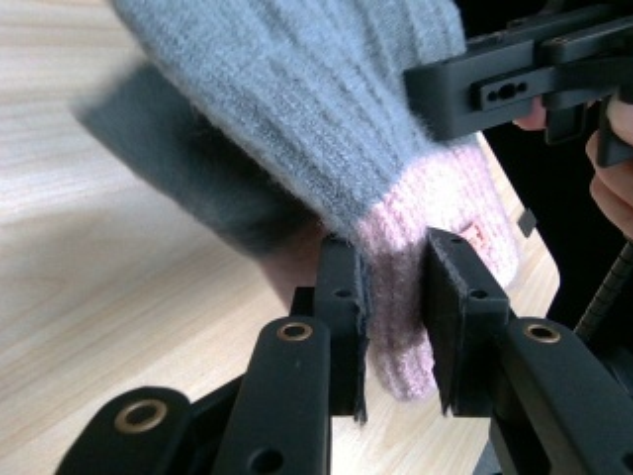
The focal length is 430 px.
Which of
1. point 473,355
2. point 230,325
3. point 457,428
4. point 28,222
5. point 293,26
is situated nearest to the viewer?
point 473,355

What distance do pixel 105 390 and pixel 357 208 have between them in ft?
0.483

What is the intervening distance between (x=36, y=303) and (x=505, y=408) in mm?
177

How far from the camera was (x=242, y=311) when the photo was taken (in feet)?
0.747

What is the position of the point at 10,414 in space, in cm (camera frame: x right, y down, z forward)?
(-10.8, 6.3, 16.0)

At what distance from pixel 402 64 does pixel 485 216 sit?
0.060 m

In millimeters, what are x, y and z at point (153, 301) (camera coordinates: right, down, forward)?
(-74, 30, 203)

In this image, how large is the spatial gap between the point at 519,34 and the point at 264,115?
95 mm

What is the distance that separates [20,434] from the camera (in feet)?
0.524

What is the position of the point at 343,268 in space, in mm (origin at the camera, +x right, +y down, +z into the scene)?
(5, 6, 85)

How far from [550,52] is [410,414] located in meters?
0.227

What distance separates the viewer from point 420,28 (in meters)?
0.125

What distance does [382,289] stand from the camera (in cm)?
9.1

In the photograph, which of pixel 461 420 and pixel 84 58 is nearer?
pixel 84 58

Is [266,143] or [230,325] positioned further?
[230,325]

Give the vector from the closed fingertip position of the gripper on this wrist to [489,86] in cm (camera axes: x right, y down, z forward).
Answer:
(3.1, -5.1, 1.1)

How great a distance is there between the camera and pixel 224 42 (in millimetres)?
79

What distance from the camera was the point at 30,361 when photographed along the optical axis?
0.169m

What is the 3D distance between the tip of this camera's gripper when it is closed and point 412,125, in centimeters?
4.7

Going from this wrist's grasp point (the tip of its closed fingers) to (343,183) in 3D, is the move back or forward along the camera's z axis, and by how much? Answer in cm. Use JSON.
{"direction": "back", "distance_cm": 2.4}

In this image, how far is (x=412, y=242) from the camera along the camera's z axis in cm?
9.1

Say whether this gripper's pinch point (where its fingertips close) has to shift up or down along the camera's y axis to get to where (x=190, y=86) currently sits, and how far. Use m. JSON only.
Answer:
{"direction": "up", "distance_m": 0.032}

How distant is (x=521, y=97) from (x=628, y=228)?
95 millimetres

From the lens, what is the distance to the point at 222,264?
231 mm

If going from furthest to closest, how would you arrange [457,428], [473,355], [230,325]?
[457,428] > [230,325] > [473,355]

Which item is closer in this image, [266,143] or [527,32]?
[266,143]

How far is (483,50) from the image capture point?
0.125m
